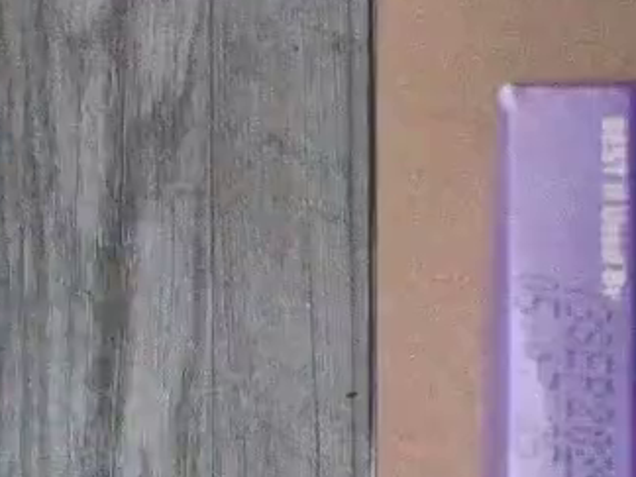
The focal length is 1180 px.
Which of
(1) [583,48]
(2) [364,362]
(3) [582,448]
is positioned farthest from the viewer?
(2) [364,362]

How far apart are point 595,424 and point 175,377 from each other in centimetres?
29.7

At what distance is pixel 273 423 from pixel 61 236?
0.096 m

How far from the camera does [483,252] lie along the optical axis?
319 mm

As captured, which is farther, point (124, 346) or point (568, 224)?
point (124, 346)

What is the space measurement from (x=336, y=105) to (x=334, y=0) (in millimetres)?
35

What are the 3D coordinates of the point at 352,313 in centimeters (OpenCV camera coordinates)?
(1.1, 2.5, 39.5)

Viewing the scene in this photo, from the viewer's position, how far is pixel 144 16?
402 millimetres

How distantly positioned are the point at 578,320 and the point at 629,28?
0.213m

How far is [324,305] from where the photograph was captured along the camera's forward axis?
39.7cm

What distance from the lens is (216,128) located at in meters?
0.400

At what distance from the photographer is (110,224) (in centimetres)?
40.5

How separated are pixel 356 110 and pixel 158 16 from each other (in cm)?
7.5

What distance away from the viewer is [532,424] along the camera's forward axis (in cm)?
11.9

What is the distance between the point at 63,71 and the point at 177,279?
0.081 meters

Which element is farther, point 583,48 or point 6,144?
point 6,144

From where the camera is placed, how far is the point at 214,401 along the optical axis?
0.402 meters

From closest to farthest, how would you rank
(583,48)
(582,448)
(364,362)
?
(582,448) < (583,48) < (364,362)

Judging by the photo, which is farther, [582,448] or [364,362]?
[364,362]

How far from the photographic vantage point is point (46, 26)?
406mm

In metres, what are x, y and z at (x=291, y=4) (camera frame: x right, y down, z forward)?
(-0.009, -0.079, 0.396)

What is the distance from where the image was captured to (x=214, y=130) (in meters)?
0.400

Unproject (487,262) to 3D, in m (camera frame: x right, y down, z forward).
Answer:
(0.046, 0.006, 0.319)
